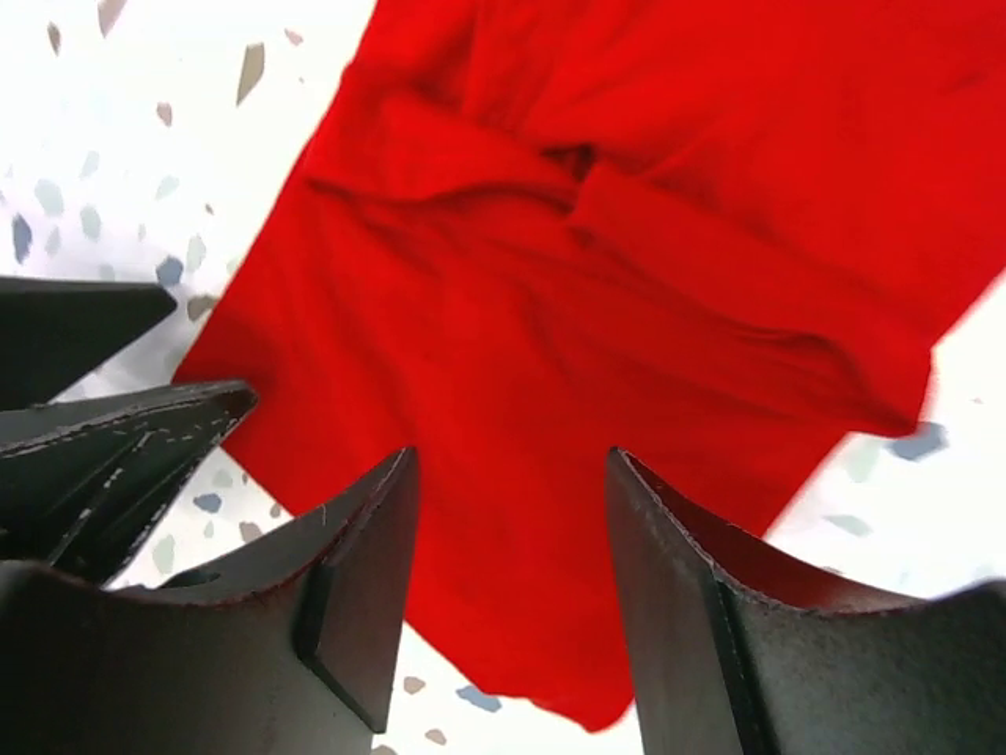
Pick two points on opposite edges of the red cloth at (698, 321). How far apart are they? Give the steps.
Actual size ~ 20.0 cm
Opposite edges: (324, 119), (902, 432)
Size in the image = sqrt((902 - 324)**2 + (432 - 119)**2) = 657 px
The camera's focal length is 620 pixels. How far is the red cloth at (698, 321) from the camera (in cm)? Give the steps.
Distance from the camera = focal length * actual size / size in the image = 620 * 20.0 / 657 = 18.9 cm
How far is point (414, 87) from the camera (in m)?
0.211
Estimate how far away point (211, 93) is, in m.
0.247
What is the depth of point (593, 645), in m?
0.220
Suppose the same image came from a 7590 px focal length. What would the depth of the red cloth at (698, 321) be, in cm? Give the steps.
Distance from the camera = focal length * actual size / size in the image = 7590 * 20.0 / 657 = 231.1 cm
